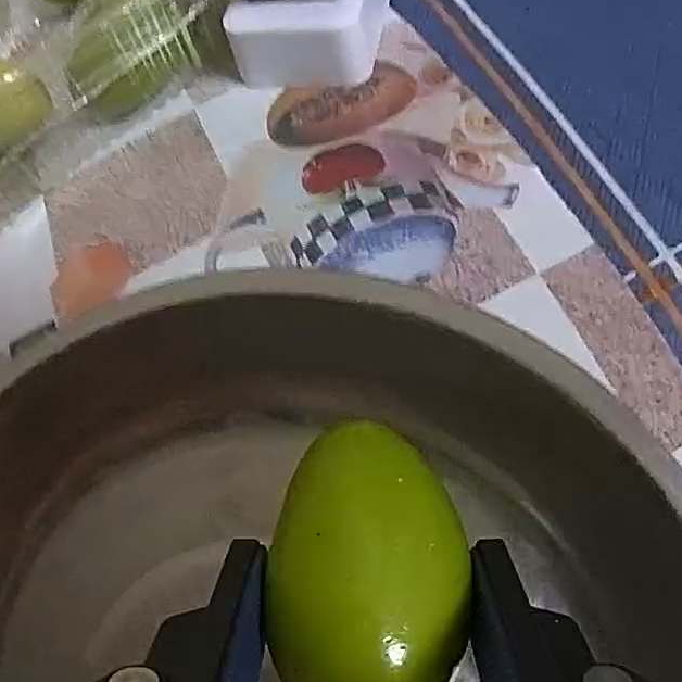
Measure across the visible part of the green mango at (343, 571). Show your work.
Physical span ≈ 3.4 cm
Edges: (267, 568), (471, 578)
Span in the image = √((471 - 267)² + (578 - 568)²) = 204 px
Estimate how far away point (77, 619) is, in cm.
16.9
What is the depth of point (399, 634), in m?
0.097
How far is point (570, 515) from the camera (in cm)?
14.9
